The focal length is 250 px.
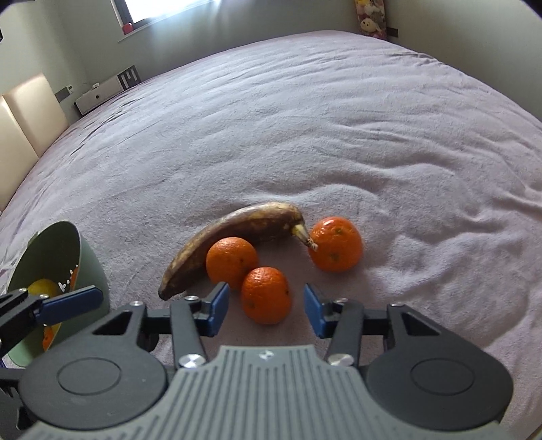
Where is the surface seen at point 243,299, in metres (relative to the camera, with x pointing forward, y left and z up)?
(0.198, 0.019, -0.057)

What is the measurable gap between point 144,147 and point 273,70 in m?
0.453

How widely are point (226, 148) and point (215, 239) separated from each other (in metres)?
0.215

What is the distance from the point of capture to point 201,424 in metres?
0.037

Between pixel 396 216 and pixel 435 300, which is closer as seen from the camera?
pixel 435 300

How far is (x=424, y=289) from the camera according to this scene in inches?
7.31

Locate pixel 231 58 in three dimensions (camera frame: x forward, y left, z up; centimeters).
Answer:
(96.4, 16.0, 77.3)

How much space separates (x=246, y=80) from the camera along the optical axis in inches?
26.05

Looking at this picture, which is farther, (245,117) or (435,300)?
(245,117)

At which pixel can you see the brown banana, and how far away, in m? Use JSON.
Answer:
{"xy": [230, 225], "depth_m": 0.244}

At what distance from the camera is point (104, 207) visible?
401 millimetres

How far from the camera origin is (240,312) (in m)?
0.219

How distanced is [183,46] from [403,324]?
239.2 cm

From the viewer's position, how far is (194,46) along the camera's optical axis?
1705mm

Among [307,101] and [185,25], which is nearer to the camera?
[307,101]

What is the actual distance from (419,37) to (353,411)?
2.333m

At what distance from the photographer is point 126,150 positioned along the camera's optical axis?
0.553m

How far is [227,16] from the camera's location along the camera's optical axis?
61.27 inches
